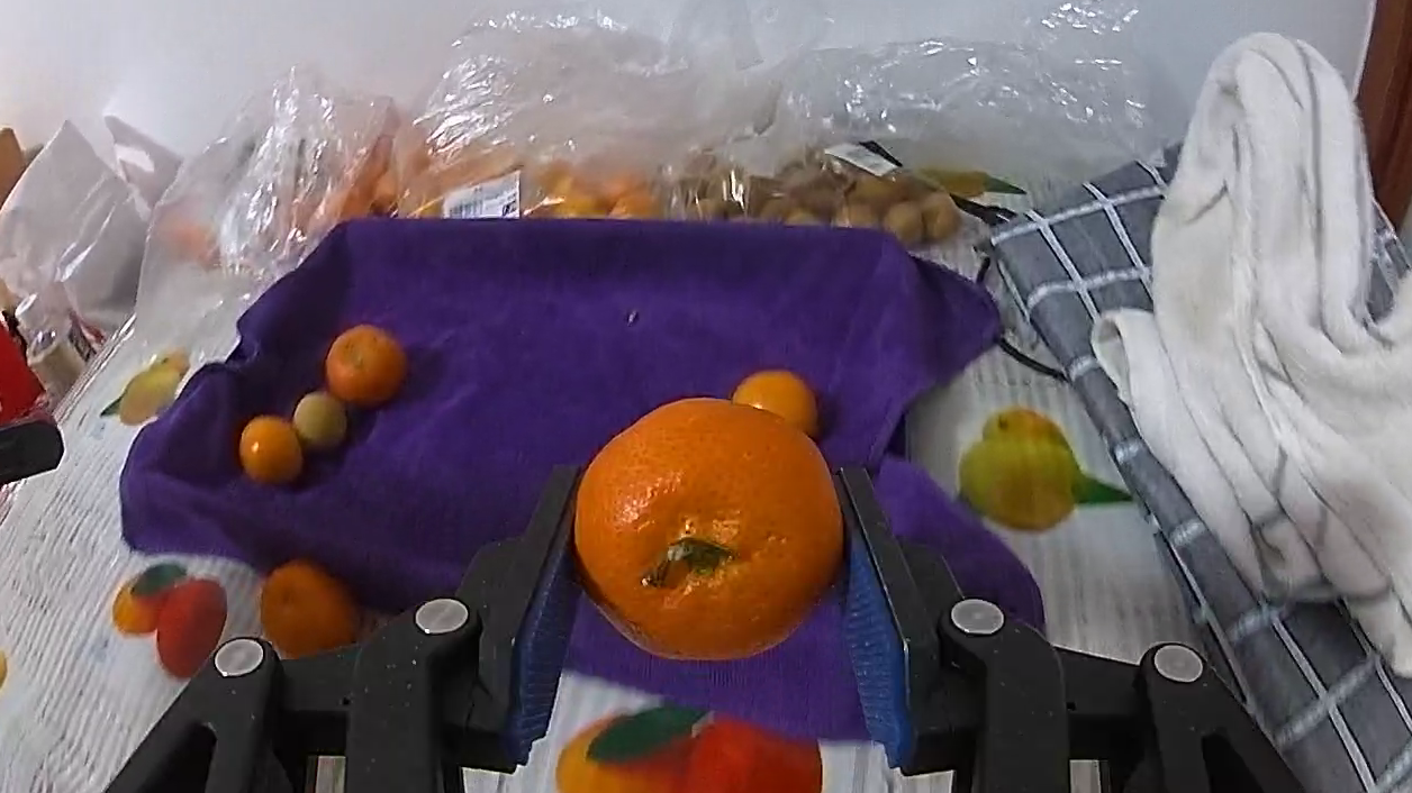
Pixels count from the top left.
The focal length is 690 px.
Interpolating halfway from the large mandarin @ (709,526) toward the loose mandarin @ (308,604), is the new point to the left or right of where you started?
left
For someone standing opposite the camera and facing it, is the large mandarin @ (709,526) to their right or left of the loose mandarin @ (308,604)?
left
